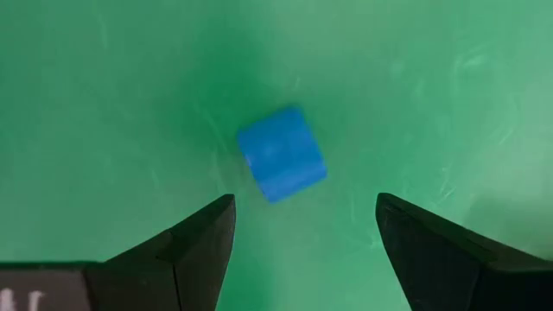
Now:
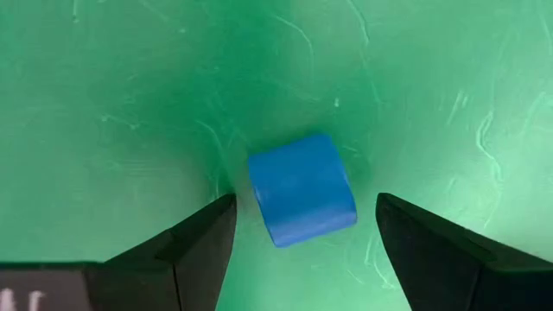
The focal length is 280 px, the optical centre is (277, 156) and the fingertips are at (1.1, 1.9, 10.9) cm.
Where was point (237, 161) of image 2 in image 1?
[230, 135]
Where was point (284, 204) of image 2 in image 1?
[269, 165]
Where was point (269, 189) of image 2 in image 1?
[256, 154]
